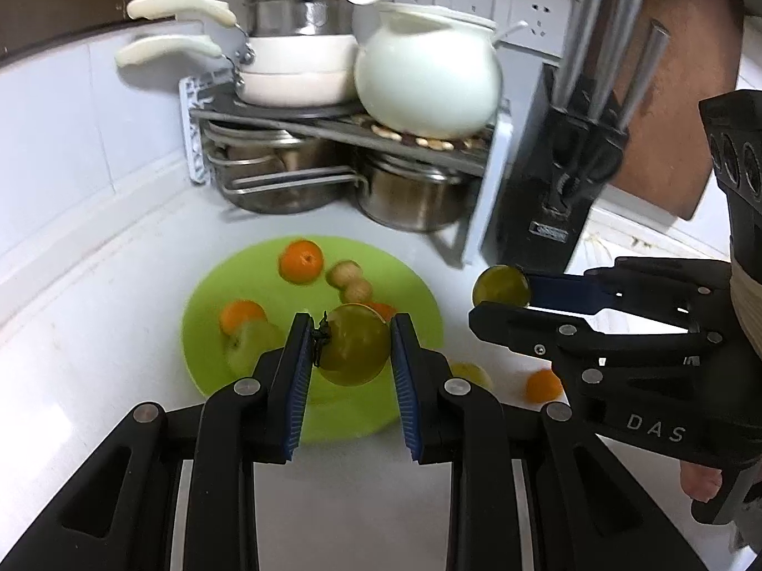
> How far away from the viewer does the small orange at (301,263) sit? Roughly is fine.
It's 31 centimeters away.
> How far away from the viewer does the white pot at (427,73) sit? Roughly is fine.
It's 27 centimeters away.
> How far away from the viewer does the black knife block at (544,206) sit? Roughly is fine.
It's 31 centimeters away.
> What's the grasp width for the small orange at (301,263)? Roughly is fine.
Somewhere near 4 centimeters.
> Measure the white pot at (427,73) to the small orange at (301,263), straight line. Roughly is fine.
Straight line: 21 centimeters.
